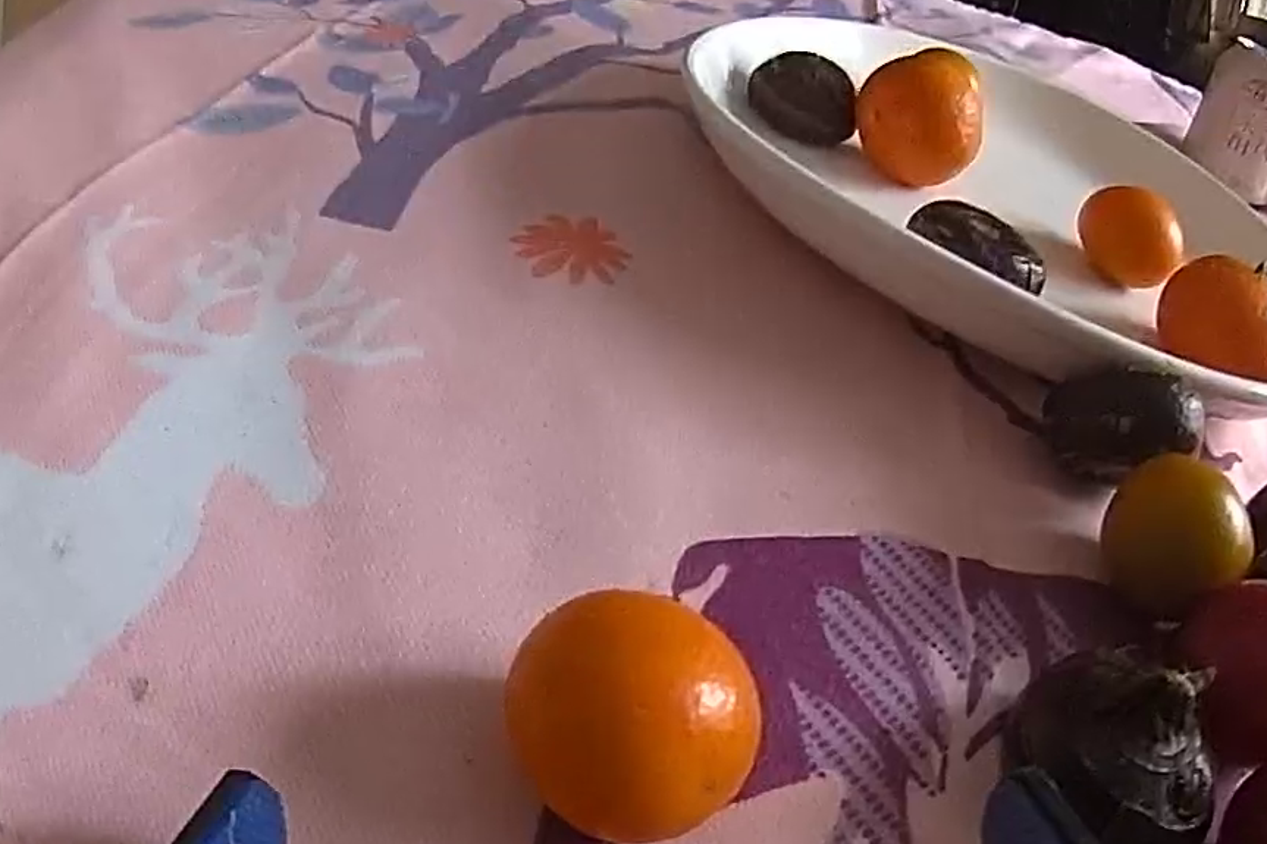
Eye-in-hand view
grip width for the loose orange:
3.5 centimeters
the white oval plate depth (from camera):
34.5 centimeters
